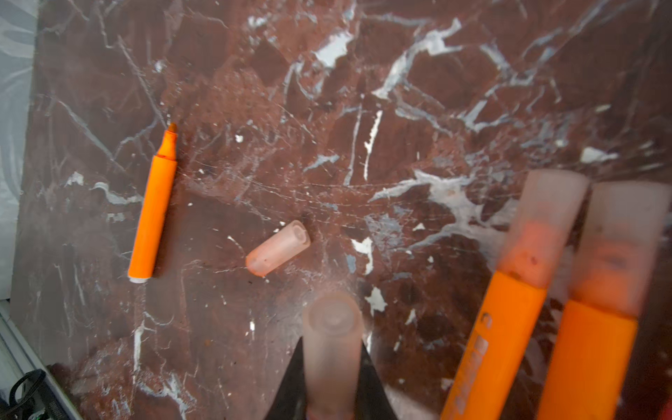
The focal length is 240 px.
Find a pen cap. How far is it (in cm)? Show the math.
Position in the image: (554, 190)
Edge pixels: (522, 281), (561, 170)
Span in the image = sqrt((561 - 522)^2 + (281 - 170)^2) = 118 px
True span ≈ 3.6 cm
Depth = focal length * true span / span in the image = 240 * 3.6 / 118 = 7.3 cm
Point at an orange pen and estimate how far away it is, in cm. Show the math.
Position in the image: (164, 162)
Edge pixels: (138, 283), (173, 123)
Span in the image = sqrt((173 - 138)^2 + (283 - 123)^2) = 164 px
True span ≈ 12.2 cm
Depth = focal length * true span / span in the image = 240 * 12.2 / 164 = 17.9 cm
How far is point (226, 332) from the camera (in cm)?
15.8
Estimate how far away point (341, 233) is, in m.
0.122
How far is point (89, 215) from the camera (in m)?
0.261
